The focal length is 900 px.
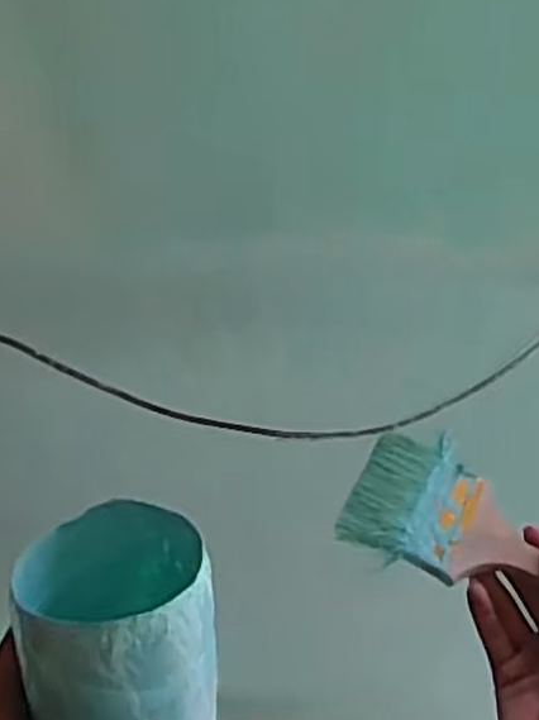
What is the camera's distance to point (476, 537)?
53.3cm

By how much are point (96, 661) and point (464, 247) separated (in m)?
0.33

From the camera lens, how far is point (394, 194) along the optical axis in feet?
1.83

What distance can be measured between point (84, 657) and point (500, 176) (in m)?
0.34

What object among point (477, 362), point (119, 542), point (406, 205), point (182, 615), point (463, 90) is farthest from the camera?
point (477, 362)

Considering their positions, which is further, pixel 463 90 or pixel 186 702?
pixel 463 90

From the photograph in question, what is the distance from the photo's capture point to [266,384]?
713 mm

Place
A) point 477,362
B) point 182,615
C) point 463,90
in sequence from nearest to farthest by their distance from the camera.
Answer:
point 182,615 → point 463,90 → point 477,362

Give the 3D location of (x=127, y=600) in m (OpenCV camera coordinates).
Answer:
(-0.070, 0.118, 0.464)

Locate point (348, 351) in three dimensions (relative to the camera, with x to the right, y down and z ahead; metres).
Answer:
(0.059, -0.007, 0.668)

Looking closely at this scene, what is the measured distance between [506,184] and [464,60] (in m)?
0.08

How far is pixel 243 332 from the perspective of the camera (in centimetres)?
67.0

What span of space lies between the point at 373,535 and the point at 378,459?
4.7cm

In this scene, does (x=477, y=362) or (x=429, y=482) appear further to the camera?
(x=477, y=362)

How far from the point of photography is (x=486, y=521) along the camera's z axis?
537mm

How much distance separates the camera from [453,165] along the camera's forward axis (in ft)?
1.75

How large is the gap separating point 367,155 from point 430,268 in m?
0.09

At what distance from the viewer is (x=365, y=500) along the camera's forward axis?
0.55m

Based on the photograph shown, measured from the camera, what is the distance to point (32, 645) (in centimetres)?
40.7

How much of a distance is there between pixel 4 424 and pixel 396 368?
46.0cm

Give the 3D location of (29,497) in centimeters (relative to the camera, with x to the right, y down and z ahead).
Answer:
(-25.3, 14.4, 99.1)

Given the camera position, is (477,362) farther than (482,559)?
Yes

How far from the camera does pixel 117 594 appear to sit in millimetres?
463
